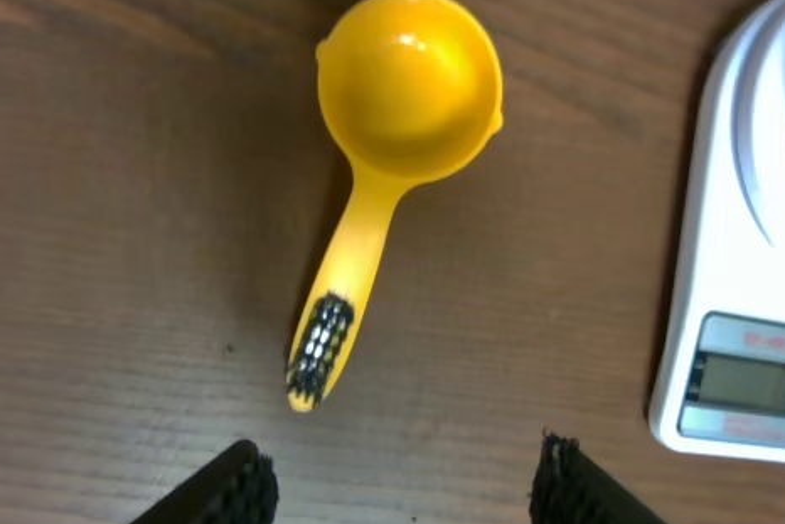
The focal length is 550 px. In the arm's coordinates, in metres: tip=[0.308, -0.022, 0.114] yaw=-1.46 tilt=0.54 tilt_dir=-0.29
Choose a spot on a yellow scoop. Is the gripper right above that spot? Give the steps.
Yellow scoop: at (410, 71)
Spot straight below the gripper: (334, 382)
Error right in the image ≈ 0.026 m
Error up in the image ≈ 0.119 m
Image right, in the arm's axes = (cos(yaw), sin(yaw)) = (cos(-1.46), sin(-1.46)) = (0.111, -0.994)
Image up, in the arm's axes = (-sin(yaw), cos(yaw)) = (0.994, 0.111)
Move = error right × image right + error up × image up = 0.026 × (0.111, -0.994) + 0.119 × (0.994, 0.111) = (0.121, -0.013) m
Goal = tip + move = (0.308, -0.022) + (0.121, -0.013) = (0.429, -0.035) m
Length of the move = √(0.121² + (-0.013)²) = 0.122 m
Lined up (within 0.02 m)? 0.122 ≥ 0.02, so no
